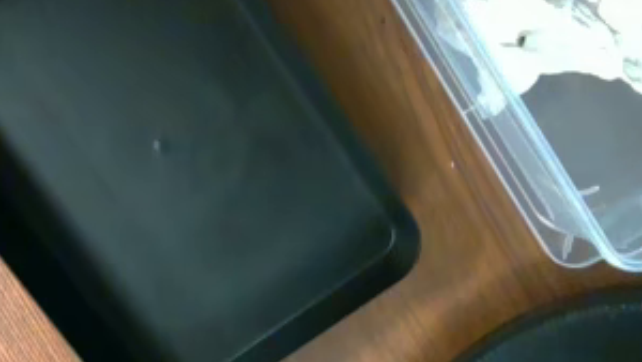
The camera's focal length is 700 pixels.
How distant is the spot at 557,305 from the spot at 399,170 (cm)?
roughly 12.9 cm
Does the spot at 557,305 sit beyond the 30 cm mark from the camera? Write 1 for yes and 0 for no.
1
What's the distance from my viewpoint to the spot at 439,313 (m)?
roughly 0.414 m
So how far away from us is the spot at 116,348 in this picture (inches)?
roughly 16.2 in
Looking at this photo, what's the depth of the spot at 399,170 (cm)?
roughly 41.2 cm
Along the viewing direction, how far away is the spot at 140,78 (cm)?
roughly 41.0 cm
